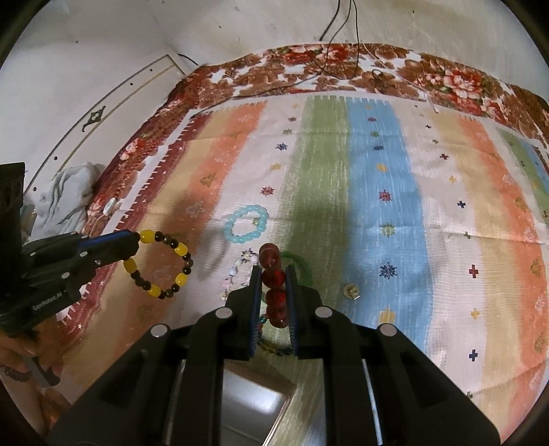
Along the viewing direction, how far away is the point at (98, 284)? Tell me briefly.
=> Somewhere near 31.1 centimeters.
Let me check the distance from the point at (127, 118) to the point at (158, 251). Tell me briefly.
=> Just about 77.0 centimeters.
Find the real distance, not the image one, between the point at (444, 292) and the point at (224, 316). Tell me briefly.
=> roughly 26.4 centimeters
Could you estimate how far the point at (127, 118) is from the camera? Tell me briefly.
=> Somewhere near 68.2 centimeters.
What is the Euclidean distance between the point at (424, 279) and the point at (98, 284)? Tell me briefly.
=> About 56.6 centimeters.
